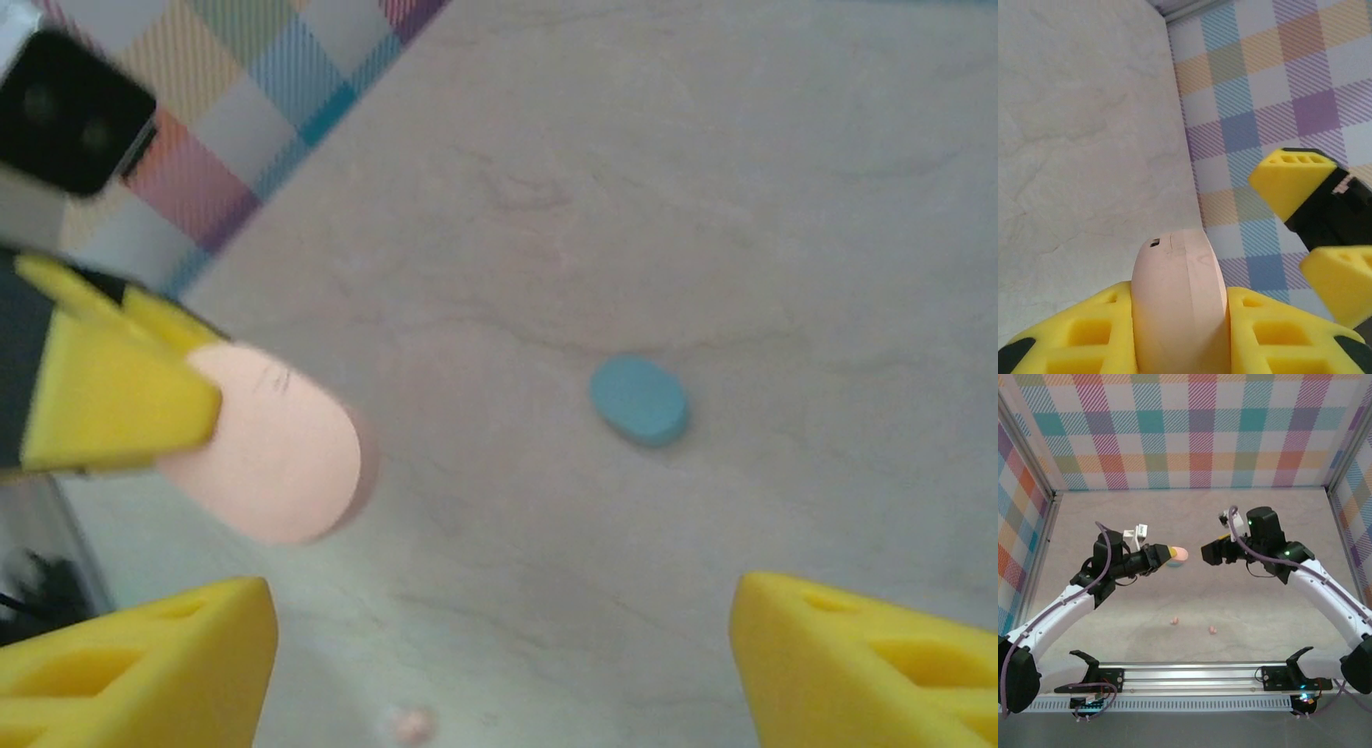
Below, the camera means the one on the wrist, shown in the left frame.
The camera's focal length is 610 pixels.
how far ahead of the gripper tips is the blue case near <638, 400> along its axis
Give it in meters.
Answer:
0.238 meters or so.
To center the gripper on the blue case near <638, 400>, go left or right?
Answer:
Right, no doubt.
